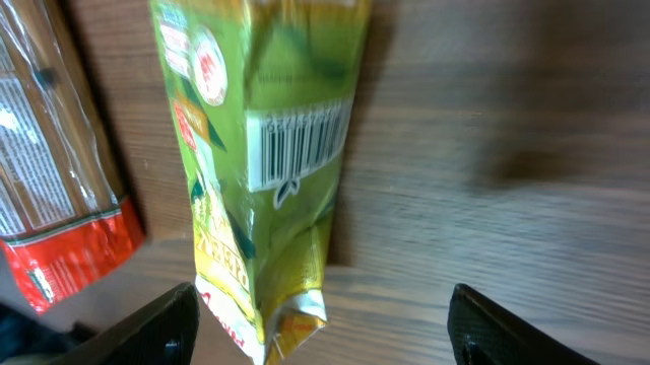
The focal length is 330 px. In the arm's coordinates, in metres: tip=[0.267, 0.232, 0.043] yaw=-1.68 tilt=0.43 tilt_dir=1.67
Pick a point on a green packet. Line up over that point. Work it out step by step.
Green packet: pixel (260, 56)
Going straight down, the gripper lands at: (374, 209)
Gap right in the picture ≈ -0.019 m
Gap up in the picture ≈ 0.065 m
Picture right, in the arm's axes = (cos(yaw), sin(yaw)) = (cos(-1.68), sin(-1.68)) = (-0.109, -0.994)
Picture up, in the arm's axes = (-sin(yaw), cos(yaw)) = (0.994, -0.109)
Move = gap right * picture right + gap up * picture up = -0.019 * (-0.109, -0.994) + 0.065 * (0.994, -0.109) = (0.067, 0.012) m
Goal = tip + move = (0.267, 0.232) + (0.067, 0.012) = (0.334, 0.244) m
Length of the move = sqrt(0.067^2 + 0.012^2) = 0.068 m
Lined up before moving (within 0.02 m)? 0.068 >= 0.02, so no
